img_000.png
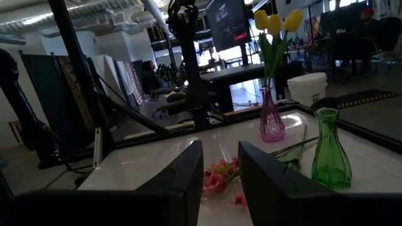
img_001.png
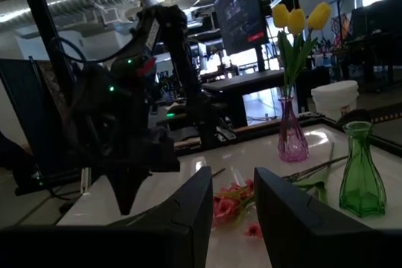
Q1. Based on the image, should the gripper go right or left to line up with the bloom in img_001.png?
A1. Right.

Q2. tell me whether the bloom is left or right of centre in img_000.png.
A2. Right.

